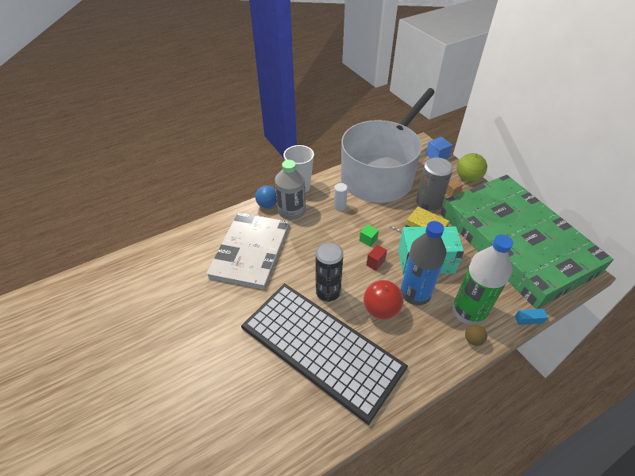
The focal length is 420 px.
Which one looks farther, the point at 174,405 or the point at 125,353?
the point at 125,353

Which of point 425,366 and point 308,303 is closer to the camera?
point 425,366

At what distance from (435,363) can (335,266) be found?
10.29 inches

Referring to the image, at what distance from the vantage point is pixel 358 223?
1.035m

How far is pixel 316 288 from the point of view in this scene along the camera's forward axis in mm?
877

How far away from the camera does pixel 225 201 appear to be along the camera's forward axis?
6.982 ft

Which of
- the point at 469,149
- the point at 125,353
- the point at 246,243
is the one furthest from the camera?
the point at 469,149

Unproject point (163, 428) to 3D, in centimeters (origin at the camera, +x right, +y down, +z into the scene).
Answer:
(-26.0, 32.2, 71.8)

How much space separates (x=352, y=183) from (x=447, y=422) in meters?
0.894

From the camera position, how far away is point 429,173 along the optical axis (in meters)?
0.983

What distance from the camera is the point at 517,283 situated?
0.894 meters

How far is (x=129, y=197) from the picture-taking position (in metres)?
2.149

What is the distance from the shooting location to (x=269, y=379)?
77.3 cm

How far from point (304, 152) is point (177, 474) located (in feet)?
2.434

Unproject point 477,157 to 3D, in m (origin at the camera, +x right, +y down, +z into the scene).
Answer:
(0.413, -0.208, 1.094)

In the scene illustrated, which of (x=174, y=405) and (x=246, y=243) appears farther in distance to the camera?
(x=246, y=243)

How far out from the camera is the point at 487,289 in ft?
2.477

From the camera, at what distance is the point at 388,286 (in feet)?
2.697

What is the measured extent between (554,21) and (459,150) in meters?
0.497

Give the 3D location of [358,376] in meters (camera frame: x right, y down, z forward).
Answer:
(0.073, 0.248, 0.760)

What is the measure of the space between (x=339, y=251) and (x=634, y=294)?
1597 millimetres

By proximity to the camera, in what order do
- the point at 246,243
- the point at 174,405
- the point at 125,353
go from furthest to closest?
1. the point at 246,243
2. the point at 125,353
3. the point at 174,405

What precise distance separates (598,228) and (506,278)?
56.4cm
